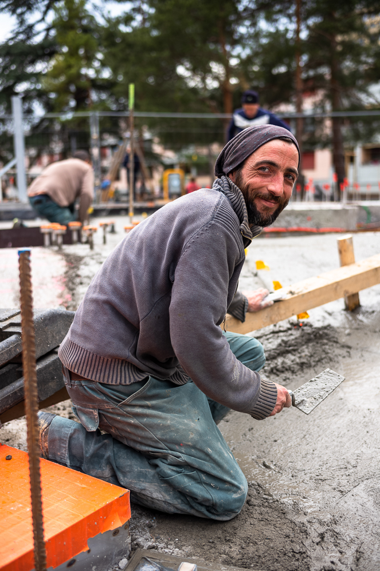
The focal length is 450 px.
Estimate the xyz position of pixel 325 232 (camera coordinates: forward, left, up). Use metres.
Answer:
(6.93, -2.09, 0.82)

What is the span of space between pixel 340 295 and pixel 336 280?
0.14m

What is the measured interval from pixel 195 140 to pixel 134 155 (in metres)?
1.65

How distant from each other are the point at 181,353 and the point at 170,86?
48.1 ft

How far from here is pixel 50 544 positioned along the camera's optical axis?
1245 mm

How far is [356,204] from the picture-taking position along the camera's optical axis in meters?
8.67

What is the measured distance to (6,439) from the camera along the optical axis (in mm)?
2271

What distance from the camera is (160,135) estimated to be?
1197 cm

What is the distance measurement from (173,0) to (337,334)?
514 inches

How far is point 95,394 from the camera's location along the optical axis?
5.47 feet

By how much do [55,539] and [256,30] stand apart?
1581cm

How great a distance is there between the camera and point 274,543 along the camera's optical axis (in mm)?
1583

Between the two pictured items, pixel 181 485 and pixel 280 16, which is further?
pixel 280 16

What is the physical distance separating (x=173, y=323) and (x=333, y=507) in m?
1.01

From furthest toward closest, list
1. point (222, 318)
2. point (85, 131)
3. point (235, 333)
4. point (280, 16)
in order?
point (280, 16)
point (85, 131)
point (235, 333)
point (222, 318)

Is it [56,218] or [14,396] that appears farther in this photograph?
[56,218]

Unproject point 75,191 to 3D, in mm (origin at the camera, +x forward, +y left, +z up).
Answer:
(6240, 1589, 1302)

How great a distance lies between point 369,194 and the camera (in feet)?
39.0

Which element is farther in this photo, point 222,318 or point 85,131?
point 85,131

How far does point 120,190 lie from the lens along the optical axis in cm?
1893

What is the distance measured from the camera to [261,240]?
5684 millimetres

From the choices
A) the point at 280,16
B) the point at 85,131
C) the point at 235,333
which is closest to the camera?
the point at 235,333

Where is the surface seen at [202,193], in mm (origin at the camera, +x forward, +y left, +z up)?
(1568, -44, 323)
